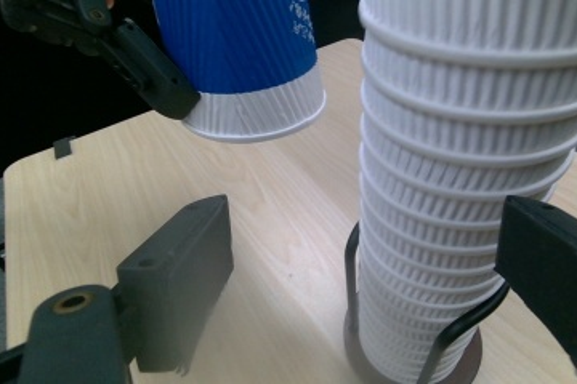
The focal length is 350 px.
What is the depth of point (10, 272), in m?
0.346
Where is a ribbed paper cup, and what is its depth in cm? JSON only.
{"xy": [239, 44], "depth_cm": 13.7}
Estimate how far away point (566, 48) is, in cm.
8.3
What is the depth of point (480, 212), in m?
0.120
